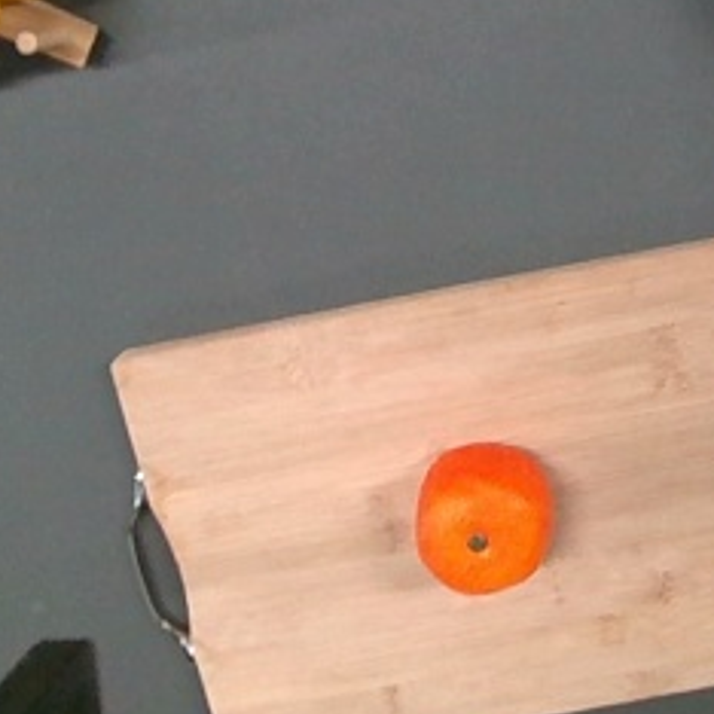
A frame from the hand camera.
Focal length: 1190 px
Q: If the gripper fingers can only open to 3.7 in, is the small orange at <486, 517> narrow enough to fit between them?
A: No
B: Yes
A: B: Yes
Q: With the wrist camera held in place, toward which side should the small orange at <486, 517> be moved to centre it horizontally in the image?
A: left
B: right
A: A: left
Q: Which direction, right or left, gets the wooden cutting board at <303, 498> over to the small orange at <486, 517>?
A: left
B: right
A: B: right
